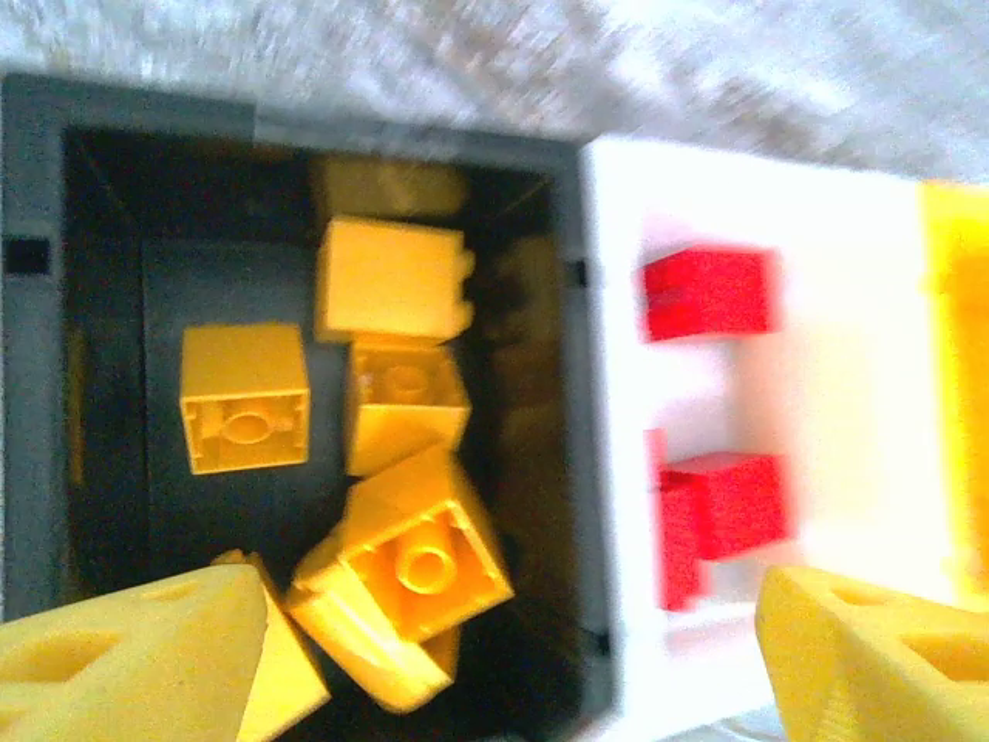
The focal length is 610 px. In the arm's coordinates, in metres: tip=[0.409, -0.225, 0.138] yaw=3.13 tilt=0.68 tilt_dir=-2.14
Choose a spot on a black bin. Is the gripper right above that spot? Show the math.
Black bin: at (33, 309)
Spot straight below the gripper: (408, 539)
Error right in the image ≈ -0.076 m
Error up in the image ≈ 0.047 m
Image right, in the arm's axes = (cos(yaw), sin(yaw)) = (cos(3.13), sin(3.13)) = (-1.000, 0.012)
Image up, in the arm's axes = (-sin(yaw), cos(yaw)) = (-0.012, -1.000)
Move = error right × image right + error up × image up = -0.076 × (-1.000, 0.012) + 0.047 × (-0.012, -1.000) = (0.075, -0.048) m
Target = tip + move = (0.409, -0.225) + (0.075, -0.048) = (0.484, -0.273) m
Length of the move = √(0.075² + (-0.048)²) = 0.089 m
Lined up (within 0.02 m)? 0.089 ≥ 0.02, so no
